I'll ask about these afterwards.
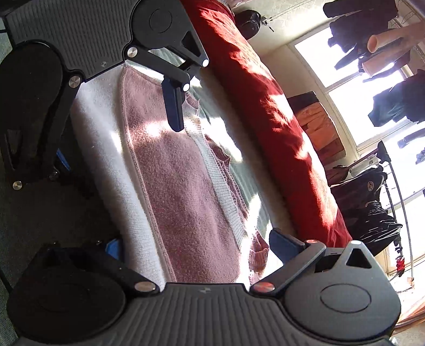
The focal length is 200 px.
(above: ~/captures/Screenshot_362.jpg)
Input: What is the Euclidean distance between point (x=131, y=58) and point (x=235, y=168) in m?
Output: Approximately 0.340 metres.
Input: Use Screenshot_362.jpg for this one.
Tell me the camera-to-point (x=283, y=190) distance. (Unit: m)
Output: Approximately 0.582 metres.
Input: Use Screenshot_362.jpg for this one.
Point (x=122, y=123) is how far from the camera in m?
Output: I'd say 0.201 metres.
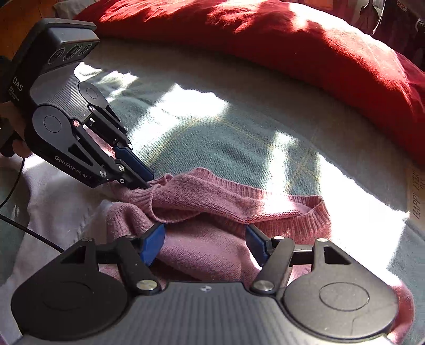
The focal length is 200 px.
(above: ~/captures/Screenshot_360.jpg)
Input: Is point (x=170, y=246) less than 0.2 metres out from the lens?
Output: yes
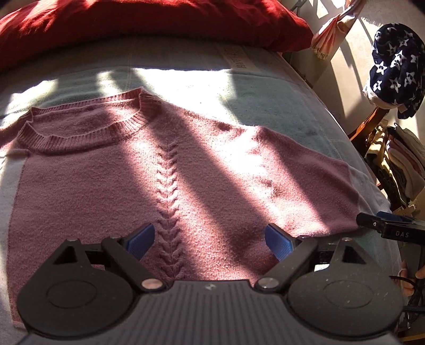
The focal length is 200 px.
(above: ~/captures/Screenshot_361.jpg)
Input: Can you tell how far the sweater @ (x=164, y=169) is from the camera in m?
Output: 0.204 metres or so.
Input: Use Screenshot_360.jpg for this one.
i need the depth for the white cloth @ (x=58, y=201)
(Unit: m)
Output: Close to 0.201 metres.
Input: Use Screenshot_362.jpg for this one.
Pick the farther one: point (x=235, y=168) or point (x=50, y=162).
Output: I'd go with point (x=235, y=168).
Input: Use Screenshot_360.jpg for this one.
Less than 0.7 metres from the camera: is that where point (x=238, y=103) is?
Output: yes
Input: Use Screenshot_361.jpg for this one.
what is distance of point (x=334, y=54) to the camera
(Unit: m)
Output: Roughly 1.131 metres.
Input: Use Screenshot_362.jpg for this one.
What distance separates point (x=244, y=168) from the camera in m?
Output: Depth: 0.461 metres.
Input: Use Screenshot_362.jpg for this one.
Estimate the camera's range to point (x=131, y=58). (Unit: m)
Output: Approximately 0.098 metres.
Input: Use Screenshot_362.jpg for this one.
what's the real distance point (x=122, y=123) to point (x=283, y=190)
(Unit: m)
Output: About 0.504 metres, straight-line.
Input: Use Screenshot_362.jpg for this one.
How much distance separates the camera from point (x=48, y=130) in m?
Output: Roughly 0.078 metres.
